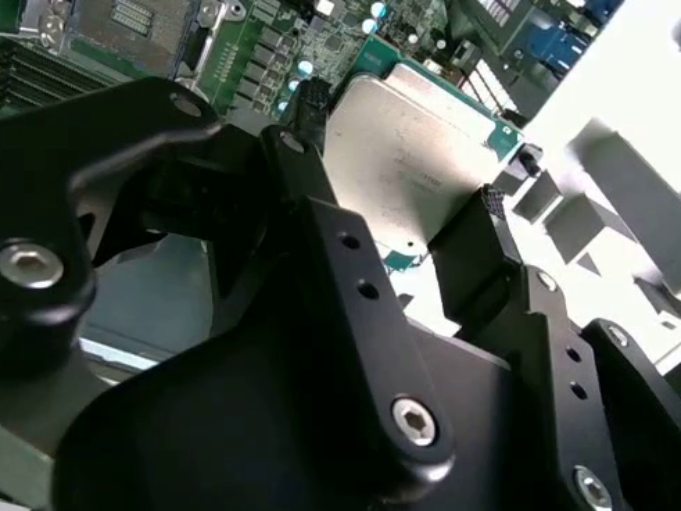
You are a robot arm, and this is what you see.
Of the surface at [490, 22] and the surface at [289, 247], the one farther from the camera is the surface at [490, 22].
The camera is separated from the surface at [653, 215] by 30 cm.
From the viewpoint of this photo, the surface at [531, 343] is 10 cm away.
